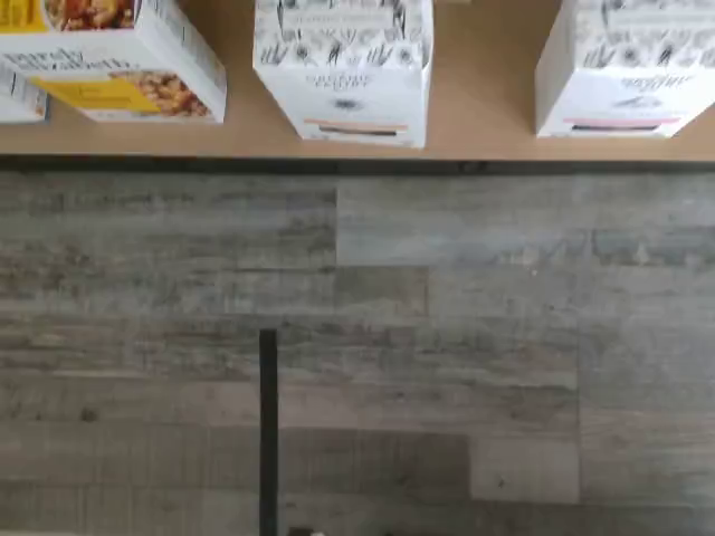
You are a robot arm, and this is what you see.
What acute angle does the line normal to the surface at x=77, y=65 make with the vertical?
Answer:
around 90 degrees
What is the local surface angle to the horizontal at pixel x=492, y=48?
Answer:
around 0 degrees
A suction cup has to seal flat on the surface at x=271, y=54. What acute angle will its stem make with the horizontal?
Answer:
around 83 degrees
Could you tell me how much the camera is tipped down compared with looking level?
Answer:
around 82 degrees
